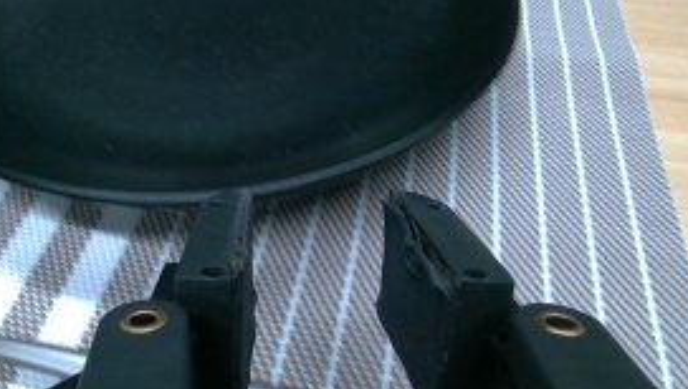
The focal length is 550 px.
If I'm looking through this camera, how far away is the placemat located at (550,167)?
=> Depth: 7.1 in.
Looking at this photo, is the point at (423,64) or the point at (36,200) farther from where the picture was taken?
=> The point at (423,64) lies farther out.
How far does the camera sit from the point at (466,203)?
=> Close to 6.7 in.
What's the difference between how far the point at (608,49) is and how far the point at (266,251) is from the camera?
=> My estimate is 2.9 in.
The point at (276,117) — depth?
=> I'd estimate 6.9 in.
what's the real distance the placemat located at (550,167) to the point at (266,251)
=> About 3.7 in.
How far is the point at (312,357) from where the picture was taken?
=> The depth is 5.2 in.
